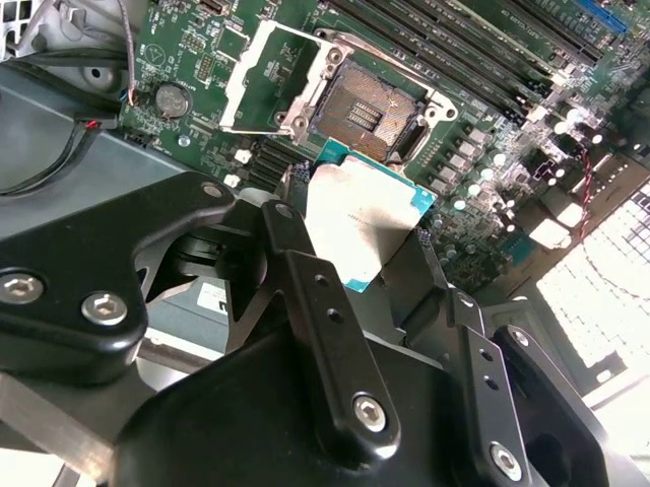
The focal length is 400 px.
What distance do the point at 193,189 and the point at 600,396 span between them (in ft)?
0.741

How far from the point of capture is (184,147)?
0.913 feet

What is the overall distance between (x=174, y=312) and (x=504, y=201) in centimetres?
23.5

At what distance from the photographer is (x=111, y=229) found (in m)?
0.077

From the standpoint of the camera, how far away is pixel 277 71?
0.811 feet

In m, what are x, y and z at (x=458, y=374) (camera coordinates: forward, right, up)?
(0.087, 0.029, -0.029)

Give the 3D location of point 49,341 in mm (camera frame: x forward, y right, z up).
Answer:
(55, -38, -14)

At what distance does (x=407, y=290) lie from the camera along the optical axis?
0.140 meters

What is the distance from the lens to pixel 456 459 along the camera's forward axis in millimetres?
70

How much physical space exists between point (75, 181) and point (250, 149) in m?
0.103

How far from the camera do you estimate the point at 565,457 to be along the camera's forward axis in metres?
0.089

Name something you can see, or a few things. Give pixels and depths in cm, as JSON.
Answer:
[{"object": "cpu", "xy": [368, 216], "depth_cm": 14.9}, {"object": "cover", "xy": [266, 72], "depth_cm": 24.8}]

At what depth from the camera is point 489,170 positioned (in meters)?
0.271

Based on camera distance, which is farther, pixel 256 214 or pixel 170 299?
pixel 170 299

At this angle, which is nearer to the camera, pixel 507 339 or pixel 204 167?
pixel 507 339

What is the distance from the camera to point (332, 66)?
24.0 cm

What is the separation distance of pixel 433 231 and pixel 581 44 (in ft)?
0.479

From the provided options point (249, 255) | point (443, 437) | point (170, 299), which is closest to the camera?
point (443, 437)
